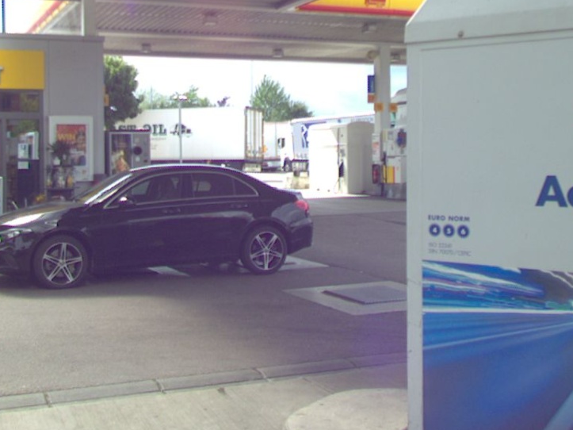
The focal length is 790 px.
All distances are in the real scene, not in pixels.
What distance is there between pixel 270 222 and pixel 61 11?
33.2ft

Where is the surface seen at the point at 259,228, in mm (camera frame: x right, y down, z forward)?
(-376, 175, 10638)

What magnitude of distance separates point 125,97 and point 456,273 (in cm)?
3401

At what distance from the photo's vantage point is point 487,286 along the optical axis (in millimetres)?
9702

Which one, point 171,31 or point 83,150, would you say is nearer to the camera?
point 83,150

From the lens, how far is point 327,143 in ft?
93.8

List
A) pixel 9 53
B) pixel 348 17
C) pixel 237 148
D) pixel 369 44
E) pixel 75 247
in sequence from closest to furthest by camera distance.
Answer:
pixel 75 247 < pixel 9 53 < pixel 348 17 < pixel 369 44 < pixel 237 148

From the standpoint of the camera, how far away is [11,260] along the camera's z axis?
915cm

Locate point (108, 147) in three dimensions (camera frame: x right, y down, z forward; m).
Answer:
(-3.93, -1.41, 17.01)

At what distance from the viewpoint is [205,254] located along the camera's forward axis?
1024 cm

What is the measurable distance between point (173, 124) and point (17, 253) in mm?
36290

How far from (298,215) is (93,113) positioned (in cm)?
770

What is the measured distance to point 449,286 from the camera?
32.0ft

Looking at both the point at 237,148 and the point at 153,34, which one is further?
the point at 237,148

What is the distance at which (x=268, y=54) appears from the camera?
1126 inches

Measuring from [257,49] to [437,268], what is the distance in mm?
17241

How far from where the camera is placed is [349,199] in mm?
25864

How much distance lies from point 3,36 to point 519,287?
11552mm

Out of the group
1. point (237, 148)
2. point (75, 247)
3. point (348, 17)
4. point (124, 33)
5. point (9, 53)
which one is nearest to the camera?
point (75, 247)

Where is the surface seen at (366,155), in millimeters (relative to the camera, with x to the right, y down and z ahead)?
(2734, -2030, 27810)

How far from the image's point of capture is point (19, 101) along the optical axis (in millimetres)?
19296

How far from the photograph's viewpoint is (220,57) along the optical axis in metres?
28.9

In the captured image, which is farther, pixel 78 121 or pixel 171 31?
pixel 171 31
